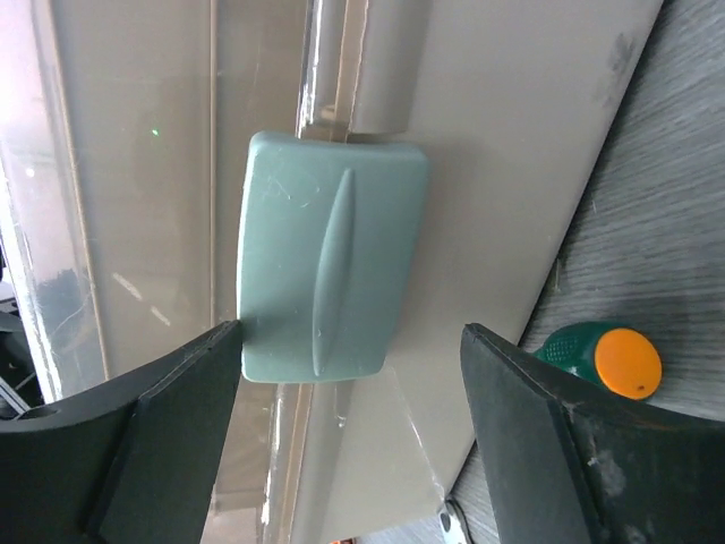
Question: If this photo were printed on thin paper and held up to a light, would the pale green latch located at <330, 255> look to the left or right of the green screwdriver located at <600, 360> when seen from the back?
Answer: Right.

Question: If the green screwdriver located at <600, 360> is the target, is a leftward correction in the camera view the wrong move?
Answer: Yes.

